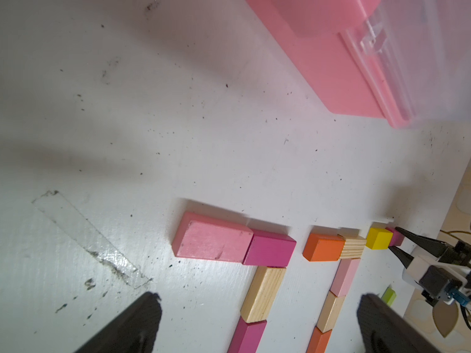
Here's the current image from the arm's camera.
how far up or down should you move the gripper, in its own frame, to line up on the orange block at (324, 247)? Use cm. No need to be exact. 9 centimeters down
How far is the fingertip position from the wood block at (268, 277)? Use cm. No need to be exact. Around 12 centimeters
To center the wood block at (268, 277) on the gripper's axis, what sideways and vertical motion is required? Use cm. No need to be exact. 1 centimeter right, then 9 centimeters down
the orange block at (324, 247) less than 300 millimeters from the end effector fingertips Yes
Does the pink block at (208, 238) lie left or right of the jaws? Left
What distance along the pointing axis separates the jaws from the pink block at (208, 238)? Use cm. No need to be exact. Around 6 centimeters
